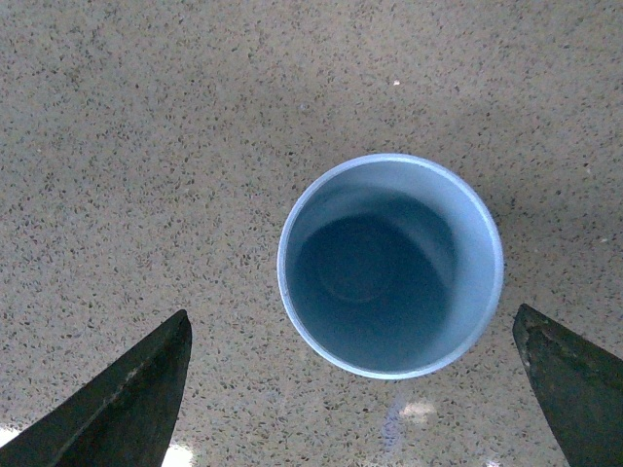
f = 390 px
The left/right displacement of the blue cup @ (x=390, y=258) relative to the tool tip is 4.0 cm to the right.
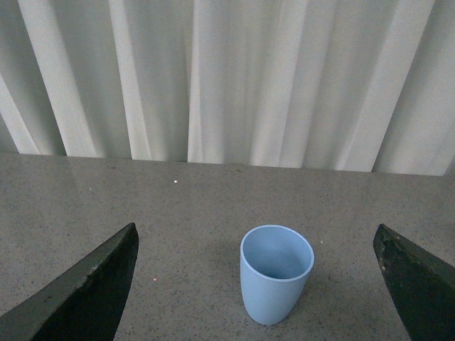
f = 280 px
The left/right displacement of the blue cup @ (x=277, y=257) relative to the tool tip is 5.6 cm to the right.
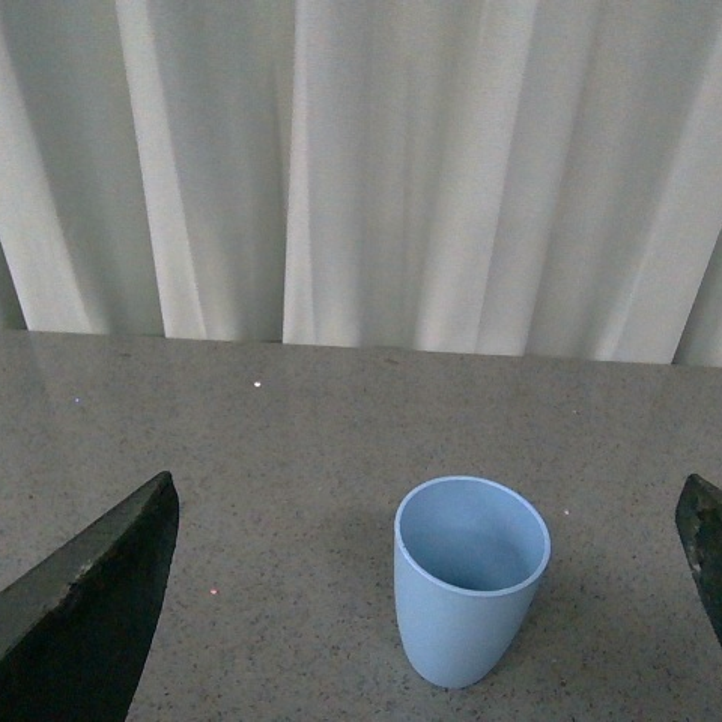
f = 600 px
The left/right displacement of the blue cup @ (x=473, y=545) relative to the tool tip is 5.6 cm to the right.
